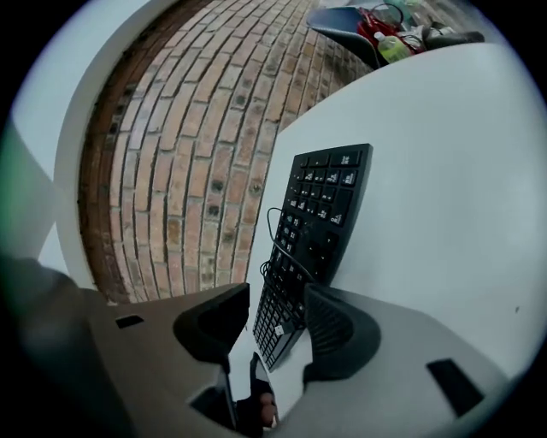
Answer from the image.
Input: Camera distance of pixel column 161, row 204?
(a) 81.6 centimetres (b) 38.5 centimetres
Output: (b)
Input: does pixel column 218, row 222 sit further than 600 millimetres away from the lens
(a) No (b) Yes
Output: (a)
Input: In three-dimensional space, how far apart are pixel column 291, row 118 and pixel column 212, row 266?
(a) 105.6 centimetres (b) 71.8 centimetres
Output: (b)
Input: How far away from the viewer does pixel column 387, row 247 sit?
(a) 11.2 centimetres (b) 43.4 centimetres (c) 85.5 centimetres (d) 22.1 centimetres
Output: (a)
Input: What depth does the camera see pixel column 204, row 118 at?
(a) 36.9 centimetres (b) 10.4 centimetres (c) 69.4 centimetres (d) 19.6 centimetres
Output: (a)
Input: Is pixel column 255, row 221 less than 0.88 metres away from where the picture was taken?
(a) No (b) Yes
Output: (b)
